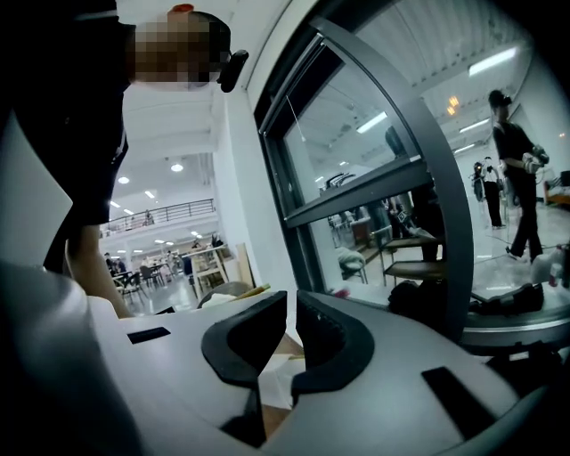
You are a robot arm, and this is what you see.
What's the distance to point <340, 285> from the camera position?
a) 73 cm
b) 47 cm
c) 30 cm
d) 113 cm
d) 113 cm

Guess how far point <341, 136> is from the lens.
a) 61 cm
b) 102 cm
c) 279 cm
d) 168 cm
a) 61 cm

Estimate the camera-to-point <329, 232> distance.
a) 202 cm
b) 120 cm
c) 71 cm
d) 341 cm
b) 120 cm

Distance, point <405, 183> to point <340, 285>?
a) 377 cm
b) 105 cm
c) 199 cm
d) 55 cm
b) 105 cm

